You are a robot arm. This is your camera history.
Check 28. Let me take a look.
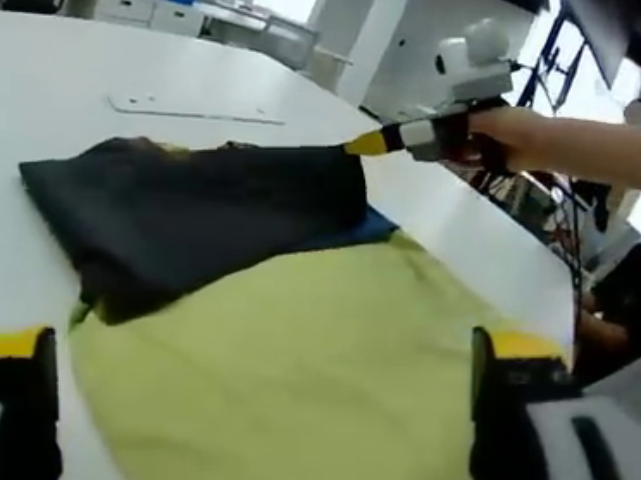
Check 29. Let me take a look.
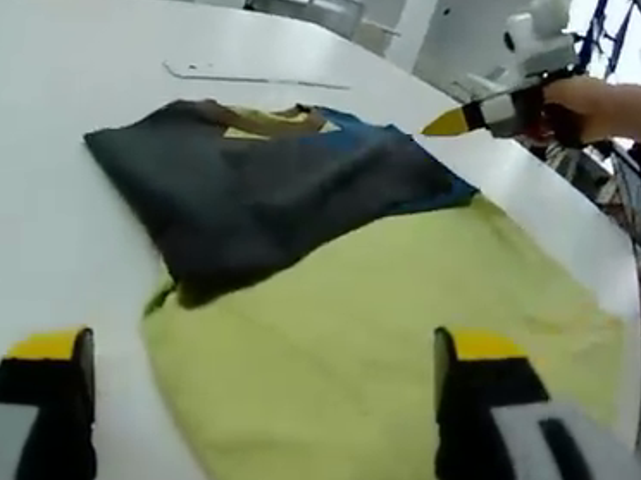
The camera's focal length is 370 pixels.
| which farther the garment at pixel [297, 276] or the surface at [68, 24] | The surface at [68, 24]. |
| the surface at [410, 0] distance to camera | 134.3 inches. |
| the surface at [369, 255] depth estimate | 9.1 inches. |
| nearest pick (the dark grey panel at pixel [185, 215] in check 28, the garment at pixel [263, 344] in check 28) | The garment. |
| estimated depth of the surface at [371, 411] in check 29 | 5.9 inches. |
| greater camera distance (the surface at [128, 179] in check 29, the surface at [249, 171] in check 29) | The surface at [249, 171] in check 29. |
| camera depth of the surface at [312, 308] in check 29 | 7.2 inches. |
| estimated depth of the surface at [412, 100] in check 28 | 185.4 inches. |
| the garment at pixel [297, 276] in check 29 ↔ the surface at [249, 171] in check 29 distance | 3.6 inches. |
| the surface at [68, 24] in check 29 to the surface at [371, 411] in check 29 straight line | 24.4 inches. |
